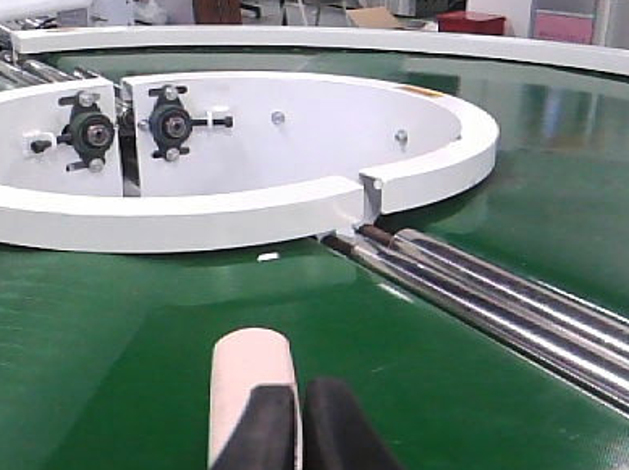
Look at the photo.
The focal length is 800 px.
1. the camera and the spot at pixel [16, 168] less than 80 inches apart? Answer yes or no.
Yes
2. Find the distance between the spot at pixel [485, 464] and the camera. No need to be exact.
16 inches
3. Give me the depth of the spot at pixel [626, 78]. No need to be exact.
55 inches
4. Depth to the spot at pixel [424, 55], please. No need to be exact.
63 inches
